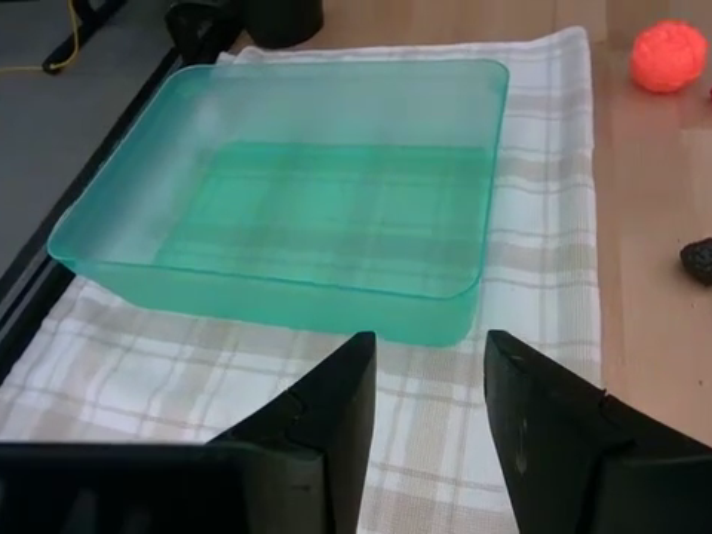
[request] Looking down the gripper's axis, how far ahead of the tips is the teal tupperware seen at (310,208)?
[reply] 25.2 centimetres
